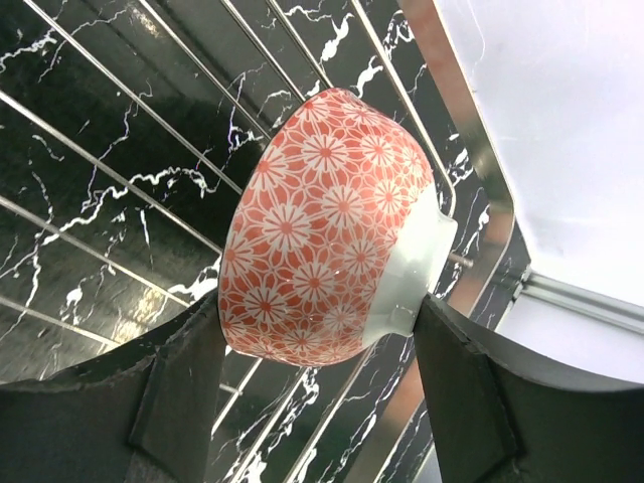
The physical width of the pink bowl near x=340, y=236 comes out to 0.07 m.
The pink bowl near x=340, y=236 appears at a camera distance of 0.11 m.
